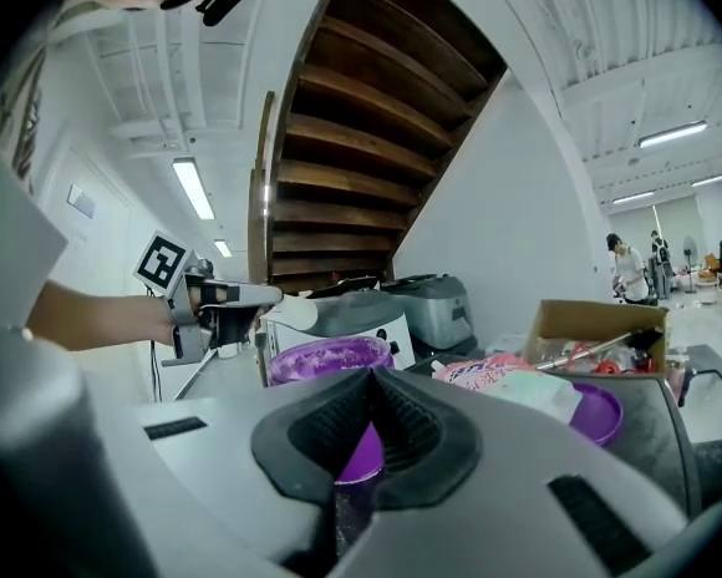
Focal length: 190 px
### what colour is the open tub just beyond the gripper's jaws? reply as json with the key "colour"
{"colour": "purple"}

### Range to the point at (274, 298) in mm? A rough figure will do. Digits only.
256

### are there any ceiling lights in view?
yes, there are several long lights on the ceiling.

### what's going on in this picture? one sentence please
a wide-angle view from a gripper shows its black-padded jaws in front of a tub, with someone's arm holding another device on the left, a wooden staircase above and a cluttered white room behind.

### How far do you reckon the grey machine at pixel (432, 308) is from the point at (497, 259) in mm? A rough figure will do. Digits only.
583

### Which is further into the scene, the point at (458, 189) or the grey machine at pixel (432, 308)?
point at (458, 189)

